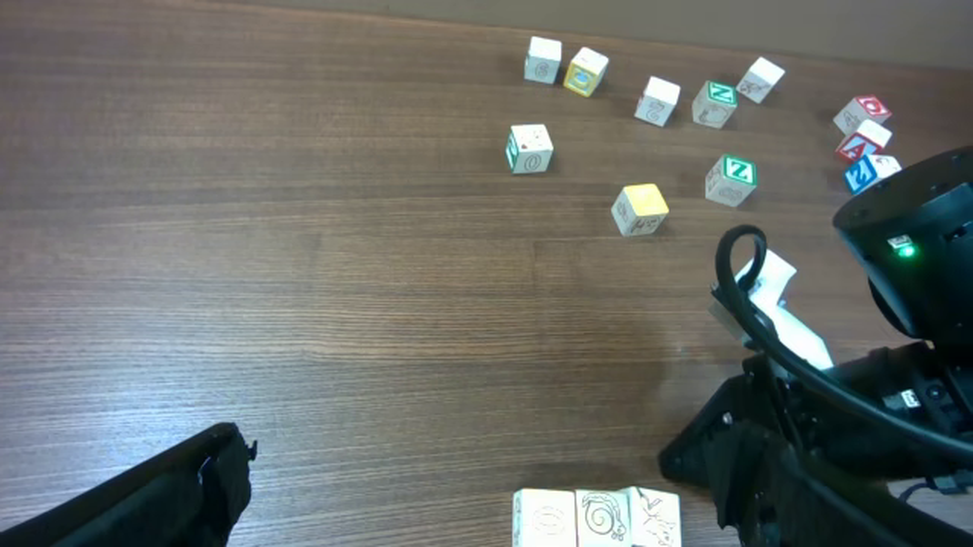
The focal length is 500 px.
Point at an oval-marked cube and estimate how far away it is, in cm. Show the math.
Position in the image: (732, 177)
Endpoints: (707, 174), (756, 188)
Size in the image = √((756 − 707)² + (188 − 174)²) = 51 px
True size ≈ 4.3 cm
Depth = focal length × true size / size in the image = 500 × 4.3 / 51 = 42.2 cm
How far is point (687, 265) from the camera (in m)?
0.406
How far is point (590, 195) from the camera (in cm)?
42.9
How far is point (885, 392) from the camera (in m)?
0.216
